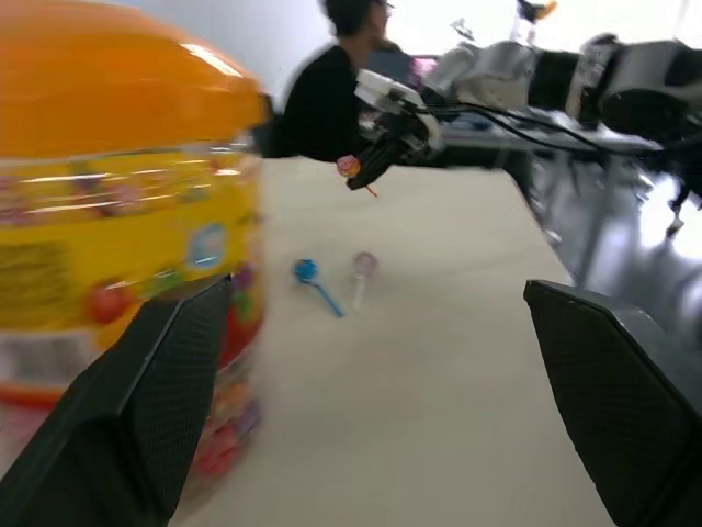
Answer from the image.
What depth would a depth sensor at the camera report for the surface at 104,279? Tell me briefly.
Somewhere near 14.6 cm.
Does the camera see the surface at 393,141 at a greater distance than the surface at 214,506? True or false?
true
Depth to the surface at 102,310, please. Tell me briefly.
Maybe 14.8 cm.
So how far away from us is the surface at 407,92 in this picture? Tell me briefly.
Roughly 42.9 cm from the viewpoint.
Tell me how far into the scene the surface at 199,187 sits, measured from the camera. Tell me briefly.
About 16.3 cm.
